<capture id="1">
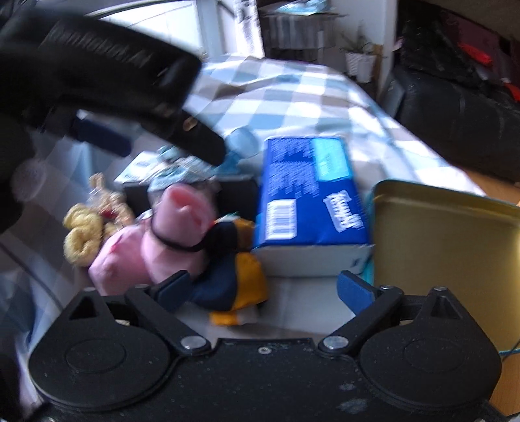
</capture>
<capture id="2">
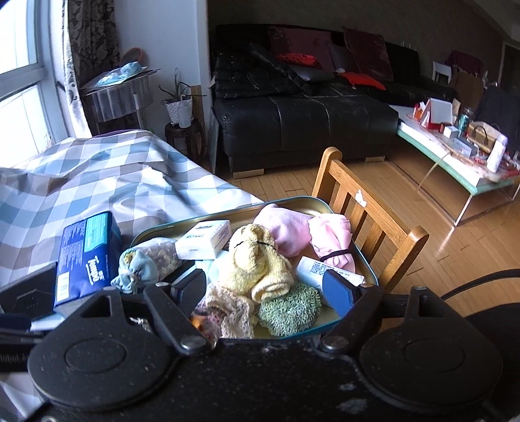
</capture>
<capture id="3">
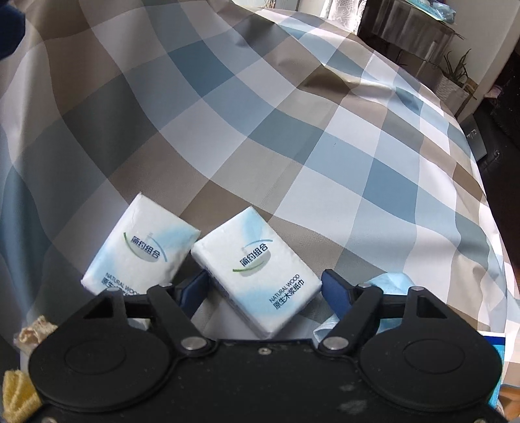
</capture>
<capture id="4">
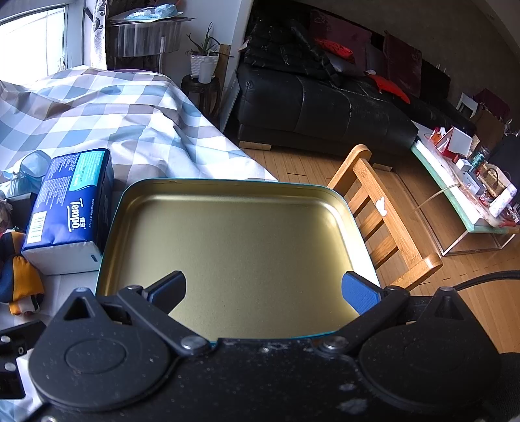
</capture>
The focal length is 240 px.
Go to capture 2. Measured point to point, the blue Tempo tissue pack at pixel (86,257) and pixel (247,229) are 21.8cm apart.
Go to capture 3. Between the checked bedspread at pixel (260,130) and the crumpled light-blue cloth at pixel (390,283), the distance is 18.6cm.
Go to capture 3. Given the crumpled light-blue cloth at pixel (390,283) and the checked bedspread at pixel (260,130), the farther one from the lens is the checked bedspread.
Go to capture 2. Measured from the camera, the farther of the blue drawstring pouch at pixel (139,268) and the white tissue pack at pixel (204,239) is the white tissue pack.
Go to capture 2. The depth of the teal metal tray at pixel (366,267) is 27.8cm.
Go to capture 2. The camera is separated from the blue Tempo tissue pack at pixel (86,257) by 24.8cm.
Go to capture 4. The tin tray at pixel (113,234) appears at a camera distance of 22.7cm.
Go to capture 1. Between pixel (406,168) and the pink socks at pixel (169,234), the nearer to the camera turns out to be the pink socks at pixel (169,234).
